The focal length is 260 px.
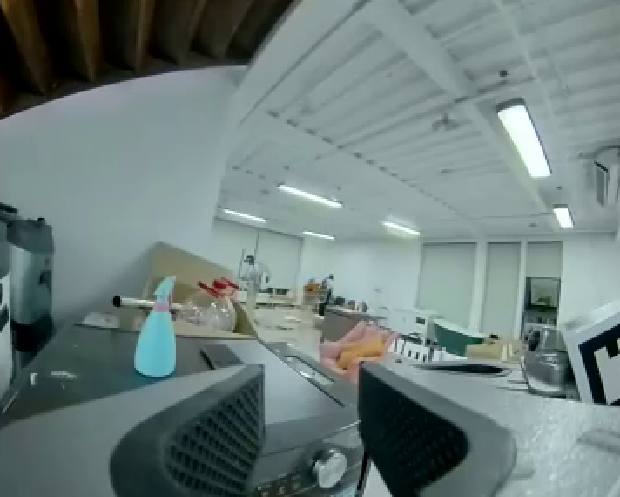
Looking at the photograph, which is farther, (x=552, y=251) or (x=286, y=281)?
(x=286, y=281)

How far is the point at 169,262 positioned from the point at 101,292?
0.46m

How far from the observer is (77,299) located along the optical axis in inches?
48.82

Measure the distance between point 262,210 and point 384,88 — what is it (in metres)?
4.37

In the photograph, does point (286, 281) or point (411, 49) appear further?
point (286, 281)

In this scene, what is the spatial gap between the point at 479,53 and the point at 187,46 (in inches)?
75.06

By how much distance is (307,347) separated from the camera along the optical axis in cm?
460.4

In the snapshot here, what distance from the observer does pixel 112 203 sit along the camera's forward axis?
134.6 cm

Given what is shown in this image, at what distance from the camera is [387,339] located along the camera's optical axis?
9.593ft

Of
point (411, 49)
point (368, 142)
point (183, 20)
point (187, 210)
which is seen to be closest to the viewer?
point (183, 20)

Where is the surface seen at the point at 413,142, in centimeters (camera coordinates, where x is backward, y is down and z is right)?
(-266.4, -117.9, 116.0)

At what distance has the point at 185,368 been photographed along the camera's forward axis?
0.54m

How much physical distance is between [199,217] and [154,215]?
13.86 inches

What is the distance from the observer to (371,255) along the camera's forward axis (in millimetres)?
5827

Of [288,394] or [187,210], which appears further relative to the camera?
[187,210]

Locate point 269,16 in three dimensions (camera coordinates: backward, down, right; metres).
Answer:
(-1.294, -1.460, -0.265)

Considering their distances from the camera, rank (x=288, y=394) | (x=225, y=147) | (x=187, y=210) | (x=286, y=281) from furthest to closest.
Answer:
1. (x=286, y=281)
2. (x=225, y=147)
3. (x=187, y=210)
4. (x=288, y=394)

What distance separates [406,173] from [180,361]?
12.051ft

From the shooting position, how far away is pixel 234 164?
426.0cm

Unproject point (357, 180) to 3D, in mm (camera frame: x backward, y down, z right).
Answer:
(-4068, -1090, 770)

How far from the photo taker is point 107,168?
129.9cm

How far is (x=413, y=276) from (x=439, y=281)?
1.859 feet

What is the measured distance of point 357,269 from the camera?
5.95m
